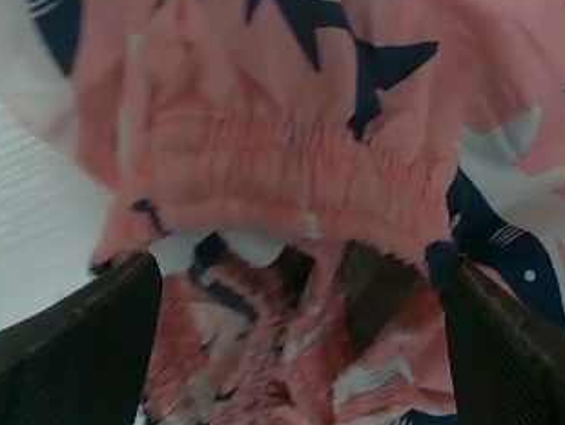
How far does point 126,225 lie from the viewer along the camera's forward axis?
19.1 centimetres

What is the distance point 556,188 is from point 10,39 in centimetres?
18.5

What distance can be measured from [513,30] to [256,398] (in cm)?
14.3

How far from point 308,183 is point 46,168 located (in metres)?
0.084

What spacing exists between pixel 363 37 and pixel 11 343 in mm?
135

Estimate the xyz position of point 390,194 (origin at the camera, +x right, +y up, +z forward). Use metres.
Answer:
(0.031, 0.005, 0.202)

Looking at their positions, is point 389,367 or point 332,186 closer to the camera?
point 332,186

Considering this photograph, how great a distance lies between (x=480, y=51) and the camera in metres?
0.214

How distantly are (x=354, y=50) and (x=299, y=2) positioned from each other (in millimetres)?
21

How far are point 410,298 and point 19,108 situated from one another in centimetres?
13.2

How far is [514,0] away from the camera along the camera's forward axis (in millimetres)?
208

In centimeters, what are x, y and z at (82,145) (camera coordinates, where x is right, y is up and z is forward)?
(-6.1, 2.1, 22.0)

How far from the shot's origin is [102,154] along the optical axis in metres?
0.221

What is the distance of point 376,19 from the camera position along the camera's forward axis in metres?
0.200

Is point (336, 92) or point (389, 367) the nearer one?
point (336, 92)

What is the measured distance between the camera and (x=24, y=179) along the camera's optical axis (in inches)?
8.74

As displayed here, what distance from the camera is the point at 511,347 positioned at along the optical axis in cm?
9.6

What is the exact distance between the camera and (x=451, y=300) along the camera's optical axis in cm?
14.3

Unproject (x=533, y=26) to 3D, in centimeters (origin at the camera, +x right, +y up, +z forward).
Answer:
(7.7, 5.7, 21.3)

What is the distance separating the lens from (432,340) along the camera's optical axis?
9.06 inches

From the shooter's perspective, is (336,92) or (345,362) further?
(345,362)
